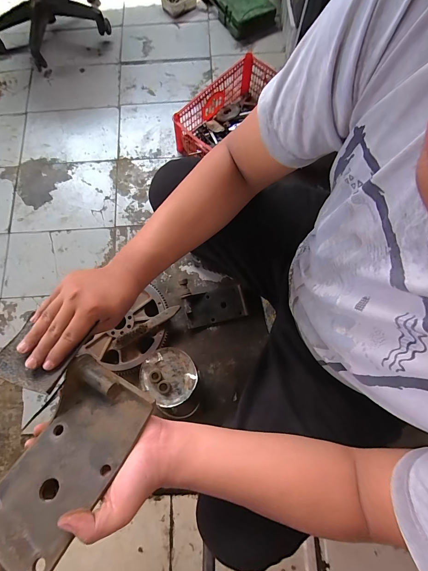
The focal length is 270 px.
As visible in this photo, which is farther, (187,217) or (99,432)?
(187,217)

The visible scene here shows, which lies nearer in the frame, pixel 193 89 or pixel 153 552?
pixel 153 552

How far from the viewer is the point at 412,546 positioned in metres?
0.223

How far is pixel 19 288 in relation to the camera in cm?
89.0

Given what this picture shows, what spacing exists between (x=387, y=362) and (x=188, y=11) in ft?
4.892

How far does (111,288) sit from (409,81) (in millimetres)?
341

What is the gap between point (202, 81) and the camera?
3.718 feet

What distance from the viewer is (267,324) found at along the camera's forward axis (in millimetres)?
885

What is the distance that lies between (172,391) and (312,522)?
0.461 meters

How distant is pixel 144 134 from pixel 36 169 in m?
0.431

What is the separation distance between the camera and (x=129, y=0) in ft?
3.917

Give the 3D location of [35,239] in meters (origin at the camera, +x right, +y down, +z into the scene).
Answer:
(-0.640, -0.158, 0.949)

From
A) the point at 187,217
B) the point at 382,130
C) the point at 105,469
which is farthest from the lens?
the point at 187,217

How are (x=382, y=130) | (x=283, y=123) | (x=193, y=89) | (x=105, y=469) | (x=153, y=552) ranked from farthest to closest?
1. (x=193, y=89)
2. (x=153, y=552)
3. (x=283, y=123)
4. (x=105, y=469)
5. (x=382, y=130)

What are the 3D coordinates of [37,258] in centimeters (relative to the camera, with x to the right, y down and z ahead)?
(-61.7, -8.8, 92.3)

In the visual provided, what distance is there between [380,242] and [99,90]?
1289 millimetres

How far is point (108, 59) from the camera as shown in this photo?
1.151 m

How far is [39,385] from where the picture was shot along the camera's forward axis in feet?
1.038

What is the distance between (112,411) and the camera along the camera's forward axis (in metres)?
0.312

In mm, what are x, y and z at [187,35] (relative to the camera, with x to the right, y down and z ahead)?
(-114, -981, 1152)

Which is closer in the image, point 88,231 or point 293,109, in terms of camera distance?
point 293,109

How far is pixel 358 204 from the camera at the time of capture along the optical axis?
279mm

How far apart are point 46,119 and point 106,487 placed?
1299 mm
